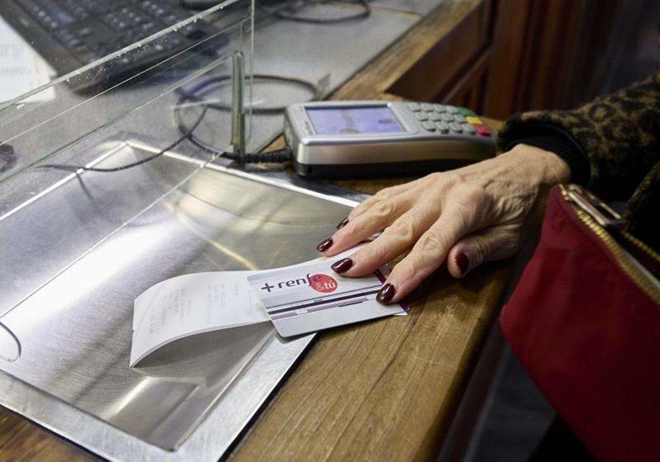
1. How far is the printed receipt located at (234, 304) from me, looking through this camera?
approximately 557 mm
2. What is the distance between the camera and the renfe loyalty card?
approximately 560 mm
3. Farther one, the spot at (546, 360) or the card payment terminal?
the card payment terminal
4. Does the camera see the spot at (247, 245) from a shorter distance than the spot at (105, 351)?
nope
